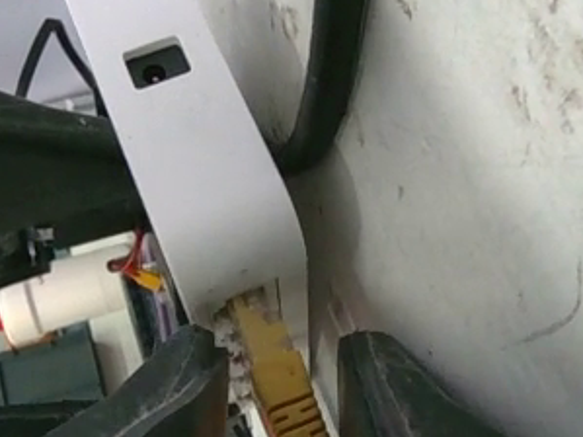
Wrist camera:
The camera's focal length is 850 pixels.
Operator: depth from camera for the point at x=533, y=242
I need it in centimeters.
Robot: Approximately 8.8 centimetres.
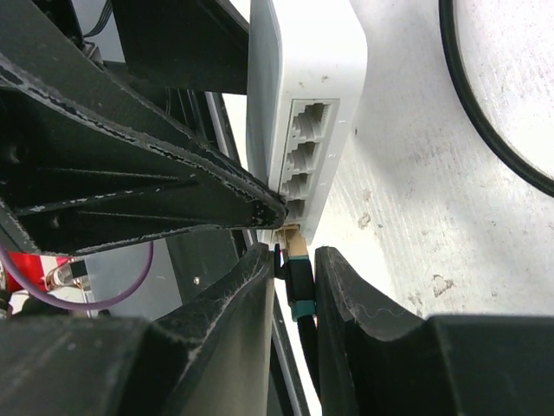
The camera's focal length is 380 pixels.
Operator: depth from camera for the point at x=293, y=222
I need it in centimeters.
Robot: Approximately 14.3 centimetres.
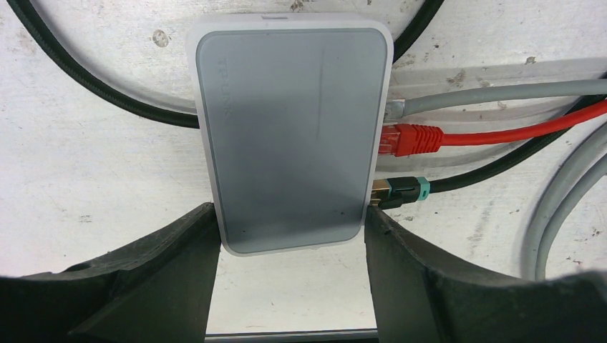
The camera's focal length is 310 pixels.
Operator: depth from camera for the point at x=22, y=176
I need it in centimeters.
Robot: Approximately 17.3 centimetres.
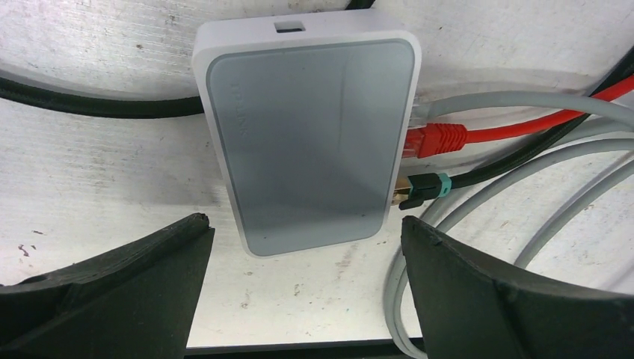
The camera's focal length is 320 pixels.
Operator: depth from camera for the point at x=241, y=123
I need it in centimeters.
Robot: Approximately 10.5 centimetres.
